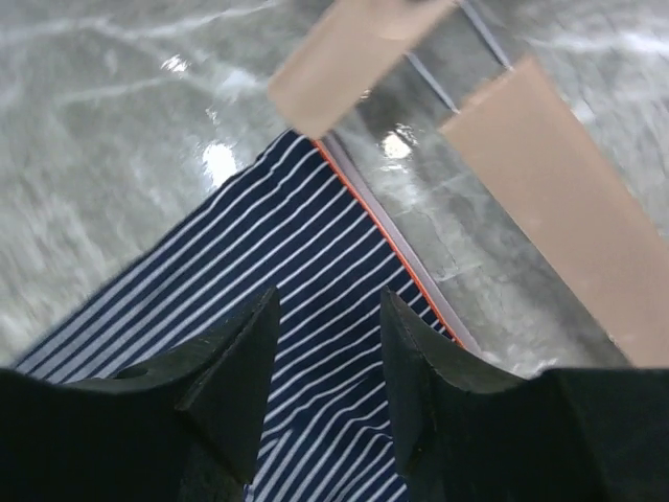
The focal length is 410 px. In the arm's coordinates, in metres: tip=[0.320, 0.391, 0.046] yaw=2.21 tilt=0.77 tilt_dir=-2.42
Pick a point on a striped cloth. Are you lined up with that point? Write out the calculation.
Striped cloth: pixel (284, 225)
Going straight down, the gripper lands at: (336, 284)
Gap right in the image ≈ -0.022 m
Gap up in the image ≈ 0.025 m
Image right, in the arm's axes = (cos(yaw), sin(yaw)) = (cos(2.21), sin(2.21)) = (-0.597, 0.803)
Image up, in the arm's axes = (-sin(yaw), cos(yaw)) = (-0.803, -0.597)
Move = gap right × image right + gap up × image up = -0.022 × (-0.597, 0.803) + 0.025 × (-0.803, -0.597) = (-0.007, -0.033) m
Goal = tip + move = (0.320, 0.391) + (-0.007, -0.033) = (0.313, 0.358) m
Length of the move = √((-0.007)² + (-0.033)²) = 0.034 m
Lined up (within 0.02 m)? 0.034 ≥ 0.02, so no
